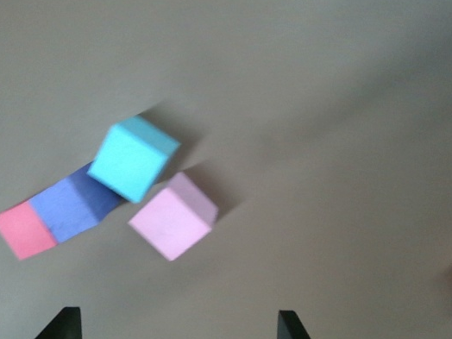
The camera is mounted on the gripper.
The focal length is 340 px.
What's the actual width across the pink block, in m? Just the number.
0.082
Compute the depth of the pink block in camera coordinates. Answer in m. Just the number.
0.342
